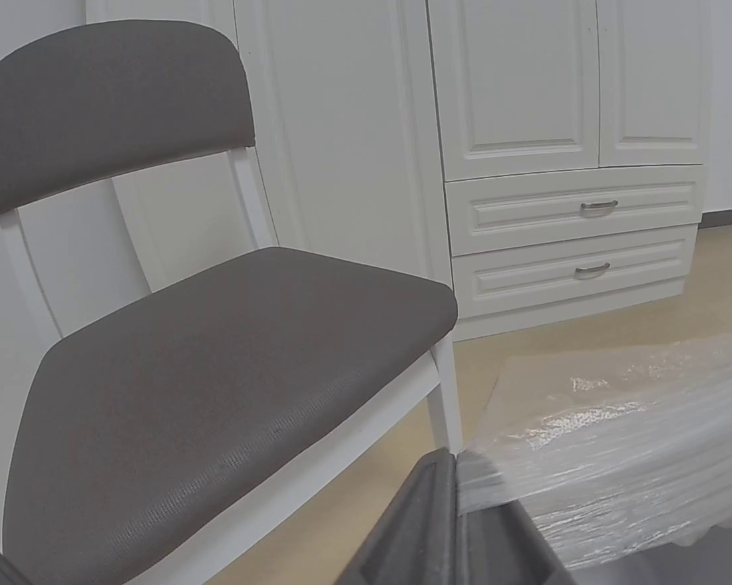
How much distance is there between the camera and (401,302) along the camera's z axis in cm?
29.4

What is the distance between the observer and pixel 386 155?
72.0 centimetres

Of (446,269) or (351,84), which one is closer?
(351,84)

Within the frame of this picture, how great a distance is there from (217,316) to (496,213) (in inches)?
25.46

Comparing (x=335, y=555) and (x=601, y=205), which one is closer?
(x=335, y=555)

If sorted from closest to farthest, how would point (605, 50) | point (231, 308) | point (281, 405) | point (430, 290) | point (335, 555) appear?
point (281, 405)
point (430, 290)
point (231, 308)
point (335, 555)
point (605, 50)

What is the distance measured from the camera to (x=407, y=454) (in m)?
0.651

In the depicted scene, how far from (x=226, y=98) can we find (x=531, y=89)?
23.98 inches

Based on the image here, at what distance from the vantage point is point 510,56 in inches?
23.60

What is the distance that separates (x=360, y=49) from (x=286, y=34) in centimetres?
15.8

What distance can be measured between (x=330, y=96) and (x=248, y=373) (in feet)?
2.068

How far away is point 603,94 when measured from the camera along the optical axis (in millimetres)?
607

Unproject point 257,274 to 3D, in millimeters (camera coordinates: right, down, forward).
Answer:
(-133, -22, 427)

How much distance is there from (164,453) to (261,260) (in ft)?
1.055

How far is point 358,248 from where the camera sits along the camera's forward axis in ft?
2.689

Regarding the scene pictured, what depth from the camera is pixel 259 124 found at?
0.704 m

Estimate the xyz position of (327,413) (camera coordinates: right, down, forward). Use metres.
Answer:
(-0.025, 0.073, 0.209)

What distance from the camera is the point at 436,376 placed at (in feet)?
1.046

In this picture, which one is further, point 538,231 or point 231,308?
point 538,231

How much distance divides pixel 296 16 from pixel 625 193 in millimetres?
882

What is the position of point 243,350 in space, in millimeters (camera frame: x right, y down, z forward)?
(-97, 45, 273)

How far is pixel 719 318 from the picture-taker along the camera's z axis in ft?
2.236

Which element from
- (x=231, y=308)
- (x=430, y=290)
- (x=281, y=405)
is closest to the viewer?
(x=281, y=405)
